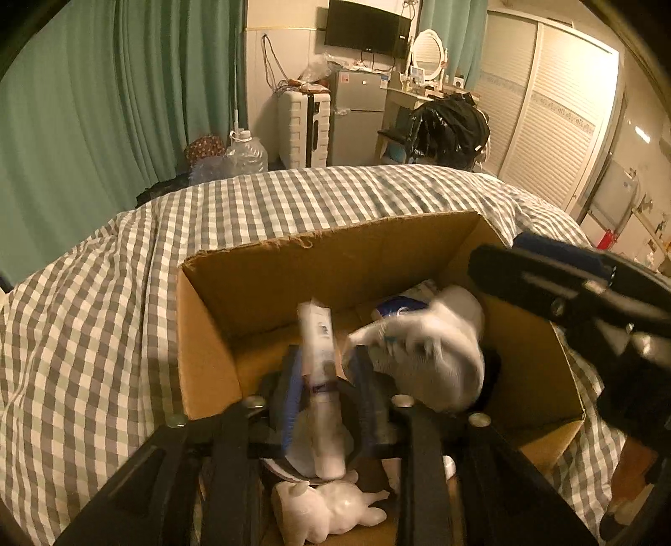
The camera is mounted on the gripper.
> does the point seen at 321,336 sit further than 70 mm away from the lens
(yes/no)
Yes
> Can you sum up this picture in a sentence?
A black gripper reaches over an open cardboard box of assorted items on a checked bed, with a suitcase, a small fridge and a wardrobe in the room behind.
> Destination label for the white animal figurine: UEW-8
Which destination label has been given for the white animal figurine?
The destination label is UEW-8.
> How far off is the brown cardboard box seen at 336,269 from whoever took this picture in millimeters?
176 mm
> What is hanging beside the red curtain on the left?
The curtain on the left is green, not red.
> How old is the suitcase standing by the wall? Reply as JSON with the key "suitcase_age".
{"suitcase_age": "can't tell from the photo"}
> The spot at pixel 174,128 and the spot at pixel 492,272: which of them is farther from the lens?
The spot at pixel 174,128
